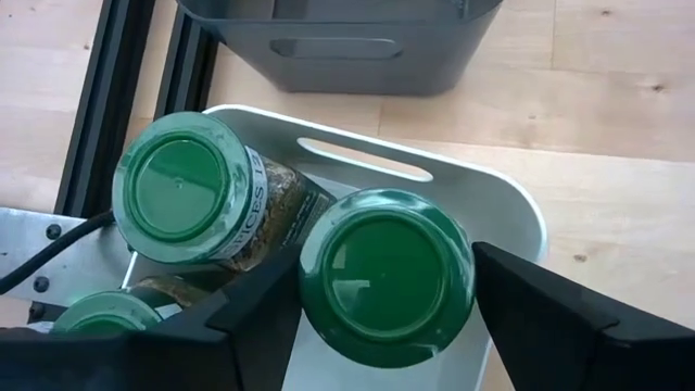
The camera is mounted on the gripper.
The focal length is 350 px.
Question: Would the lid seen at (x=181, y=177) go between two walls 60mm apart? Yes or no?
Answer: yes

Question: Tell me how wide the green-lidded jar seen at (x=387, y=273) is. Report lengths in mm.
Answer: 42mm

